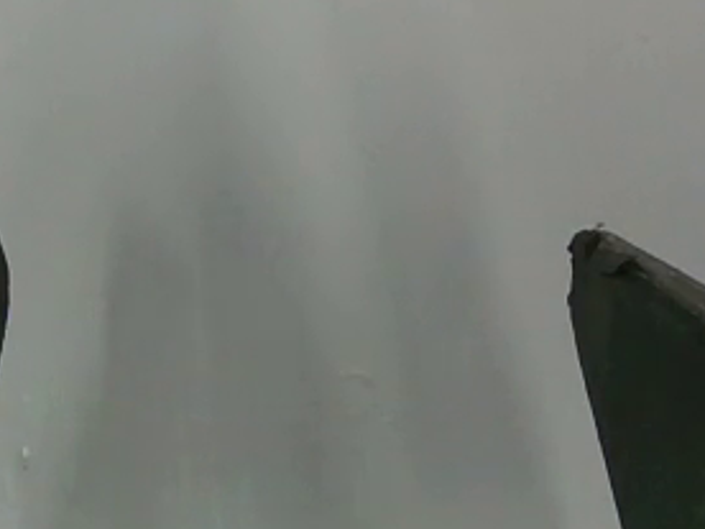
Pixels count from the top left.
What depth does the camera see the spot at x=563, y=371 at? approximately 20.5 cm
how far between the spot at x=532, y=226 and the spot at x=563, y=371 approximately 3.0 cm
Give the depth of the spot at x=113, y=379 relative to the camera. approximately 19.1 cm
Quick one: depth of the spot at x=34, y=261? approximately 19.2 cm
what is distance of the spot at x=468, y=486 to the camera approximately 19.8 cm
